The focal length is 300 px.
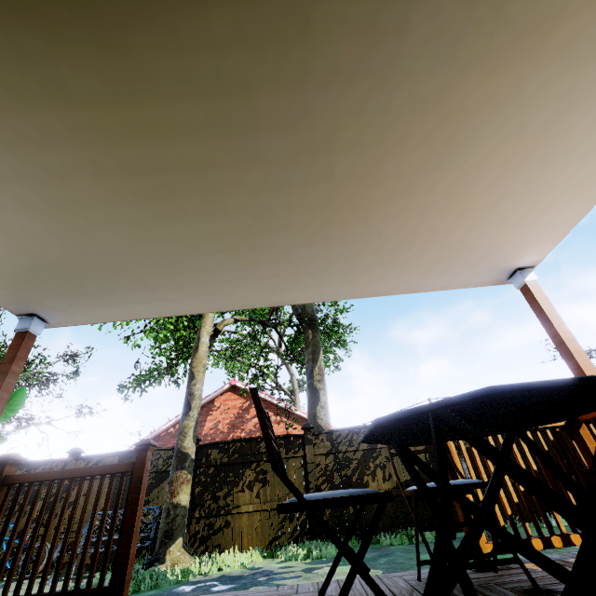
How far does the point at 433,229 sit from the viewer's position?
2.81 m

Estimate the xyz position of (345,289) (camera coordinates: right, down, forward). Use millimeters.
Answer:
(550, -104, 3488)

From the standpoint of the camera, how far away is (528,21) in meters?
1.60

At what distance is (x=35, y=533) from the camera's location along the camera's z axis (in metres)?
2.23

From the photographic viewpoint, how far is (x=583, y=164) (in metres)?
2.37

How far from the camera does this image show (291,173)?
2203mm

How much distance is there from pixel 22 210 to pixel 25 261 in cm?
64

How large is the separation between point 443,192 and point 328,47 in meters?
1.43

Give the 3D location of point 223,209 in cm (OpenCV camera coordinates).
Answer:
(-60, -71, 241)

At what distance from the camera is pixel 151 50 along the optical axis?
155 cm

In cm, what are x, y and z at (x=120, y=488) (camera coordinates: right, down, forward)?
(-141, 151, 237)

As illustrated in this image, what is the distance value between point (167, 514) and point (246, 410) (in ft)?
36.4

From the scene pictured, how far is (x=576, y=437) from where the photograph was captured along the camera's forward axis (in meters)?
2.47

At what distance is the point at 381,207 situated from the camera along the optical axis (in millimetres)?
2537

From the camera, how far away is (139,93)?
5.59 feet

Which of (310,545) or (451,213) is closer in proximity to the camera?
(451,213)

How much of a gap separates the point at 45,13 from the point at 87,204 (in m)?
1.14

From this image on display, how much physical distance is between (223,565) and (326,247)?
230 inches

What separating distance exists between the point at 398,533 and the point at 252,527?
319cm

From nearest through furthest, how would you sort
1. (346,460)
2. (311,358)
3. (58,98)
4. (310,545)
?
1. (58,98)
2. (310,545)
3. (346,460)
4. (311,358)

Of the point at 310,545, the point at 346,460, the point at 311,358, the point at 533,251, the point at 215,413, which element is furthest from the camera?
the point at 215,413

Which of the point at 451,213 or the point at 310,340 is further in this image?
the point at 310,340

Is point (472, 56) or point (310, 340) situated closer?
point (472, 56)
